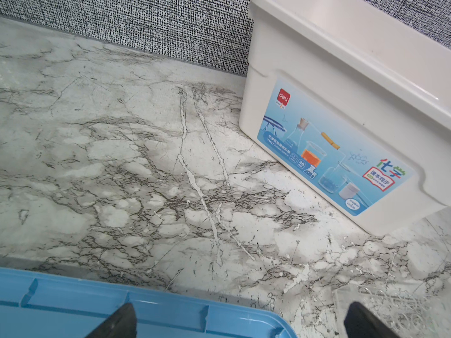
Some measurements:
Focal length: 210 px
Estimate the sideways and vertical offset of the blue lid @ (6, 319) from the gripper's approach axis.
7.1 inches to the left, 2.7 inches down

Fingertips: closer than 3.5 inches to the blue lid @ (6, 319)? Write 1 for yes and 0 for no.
0

